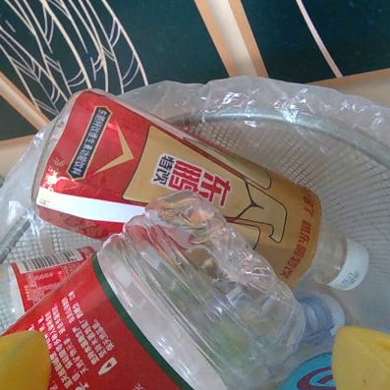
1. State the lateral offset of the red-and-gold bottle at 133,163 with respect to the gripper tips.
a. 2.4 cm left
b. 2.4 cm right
a
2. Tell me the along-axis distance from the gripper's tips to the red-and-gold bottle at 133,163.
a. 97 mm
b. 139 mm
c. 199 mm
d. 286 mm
a
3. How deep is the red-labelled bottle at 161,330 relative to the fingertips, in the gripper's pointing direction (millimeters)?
9 mm
